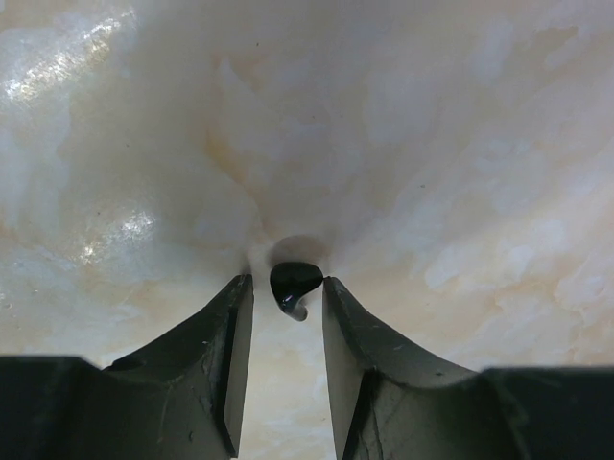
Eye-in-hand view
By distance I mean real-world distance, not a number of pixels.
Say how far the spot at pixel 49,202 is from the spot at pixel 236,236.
About 5.7 cm.
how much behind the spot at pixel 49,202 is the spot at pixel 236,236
About 2.3 cm.
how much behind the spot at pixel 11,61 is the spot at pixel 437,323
About 9.8 cm.
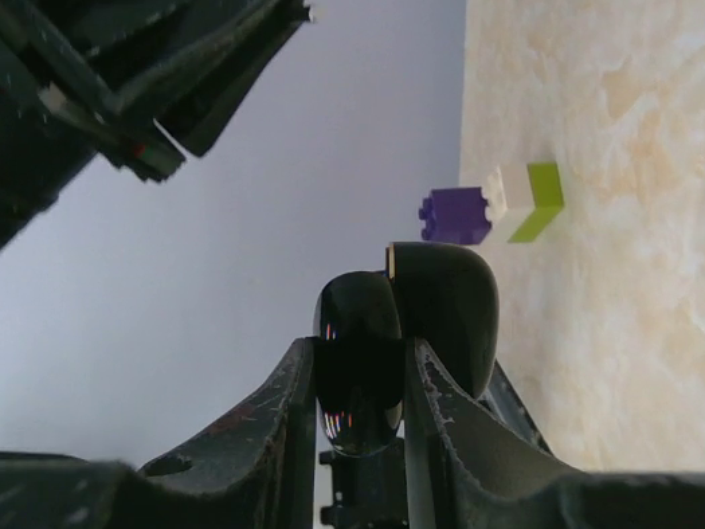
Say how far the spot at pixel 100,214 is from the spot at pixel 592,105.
About 55.9 cm.
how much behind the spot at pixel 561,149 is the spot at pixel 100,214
About 31.8 cm.
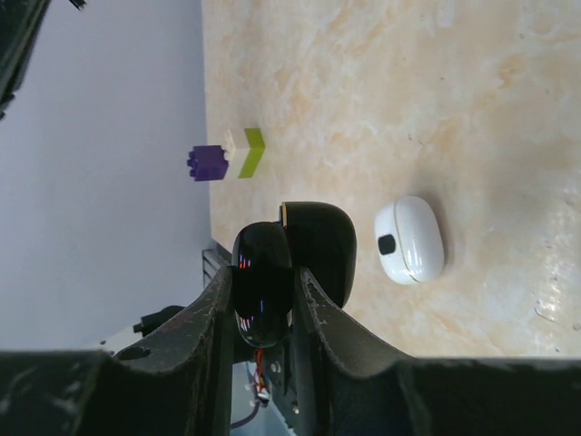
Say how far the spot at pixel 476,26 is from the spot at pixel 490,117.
About 4.9 cm.
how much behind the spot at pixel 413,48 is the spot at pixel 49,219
About 42.4 cm.
